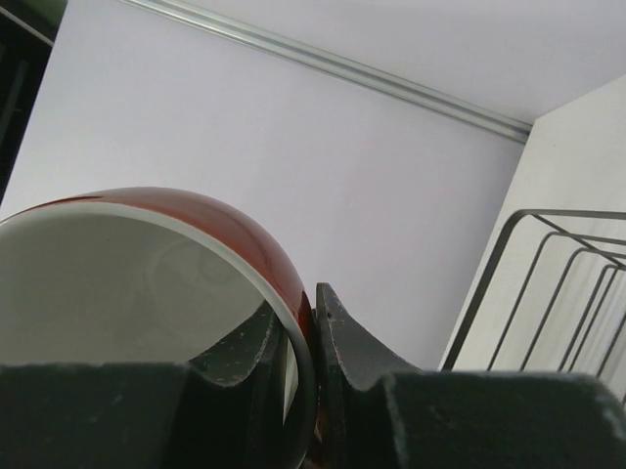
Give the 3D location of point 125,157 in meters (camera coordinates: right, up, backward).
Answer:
(-0.385, 0.164, -0.783)

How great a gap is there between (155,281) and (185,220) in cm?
7.7

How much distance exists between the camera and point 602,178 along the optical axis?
0.43 m

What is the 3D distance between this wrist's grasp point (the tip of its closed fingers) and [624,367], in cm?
32.1

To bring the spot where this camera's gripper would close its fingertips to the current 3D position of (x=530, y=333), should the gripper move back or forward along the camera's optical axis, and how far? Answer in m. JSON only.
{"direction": "forward", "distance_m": 0.307}

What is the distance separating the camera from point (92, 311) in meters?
0.15

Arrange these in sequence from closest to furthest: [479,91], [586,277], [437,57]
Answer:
[586,277] → [437,57] → [479,91]

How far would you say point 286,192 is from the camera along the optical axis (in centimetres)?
75.9

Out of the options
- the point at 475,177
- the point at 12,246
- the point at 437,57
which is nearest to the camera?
the point at 12,246

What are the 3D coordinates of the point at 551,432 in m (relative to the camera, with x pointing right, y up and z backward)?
(0.019, -0.016, -0.031)

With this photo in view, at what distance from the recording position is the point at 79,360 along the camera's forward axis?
149 mm

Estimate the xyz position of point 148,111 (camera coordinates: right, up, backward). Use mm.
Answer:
(-335, 256, -774)

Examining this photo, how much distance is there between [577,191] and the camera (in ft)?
1.53

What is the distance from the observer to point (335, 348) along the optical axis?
0.09m

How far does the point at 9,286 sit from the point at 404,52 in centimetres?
62.5

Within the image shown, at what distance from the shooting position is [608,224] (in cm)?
39.3

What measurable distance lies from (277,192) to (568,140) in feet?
1.60

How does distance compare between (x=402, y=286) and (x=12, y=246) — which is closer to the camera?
(x=12, y=246)

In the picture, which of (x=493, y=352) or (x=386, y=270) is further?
(x=386, y=270)

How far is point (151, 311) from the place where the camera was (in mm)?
163

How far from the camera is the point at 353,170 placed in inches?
29.35

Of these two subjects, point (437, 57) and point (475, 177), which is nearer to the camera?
point (437, 57)

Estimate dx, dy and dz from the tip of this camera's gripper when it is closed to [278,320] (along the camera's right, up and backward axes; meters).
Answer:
(-0.006, -0.002, 0.047)

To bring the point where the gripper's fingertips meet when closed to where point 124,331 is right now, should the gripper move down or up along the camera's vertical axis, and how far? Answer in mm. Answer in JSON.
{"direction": "down", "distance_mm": 19}

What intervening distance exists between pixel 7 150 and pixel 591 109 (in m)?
2.97

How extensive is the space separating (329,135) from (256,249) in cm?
66.8

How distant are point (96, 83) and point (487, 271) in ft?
2.69
